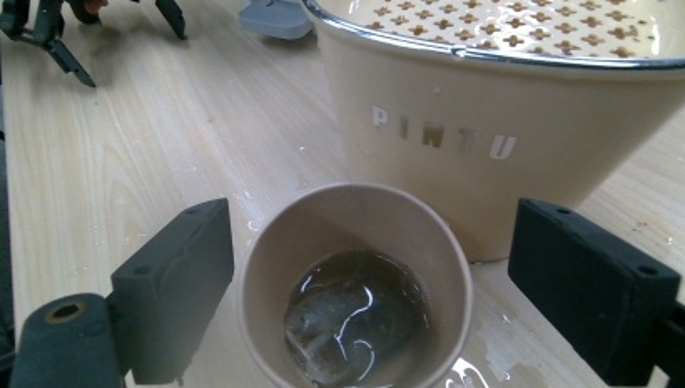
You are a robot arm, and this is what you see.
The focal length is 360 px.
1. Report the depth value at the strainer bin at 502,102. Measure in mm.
Roughly 106 mm.
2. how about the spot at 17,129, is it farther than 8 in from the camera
Yes
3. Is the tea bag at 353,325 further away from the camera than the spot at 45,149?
No
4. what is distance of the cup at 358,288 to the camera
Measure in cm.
Its depth is about 15.5 cm.
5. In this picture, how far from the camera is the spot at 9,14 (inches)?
That's 11.3 in.
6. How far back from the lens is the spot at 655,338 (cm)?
6.3 cm or so.
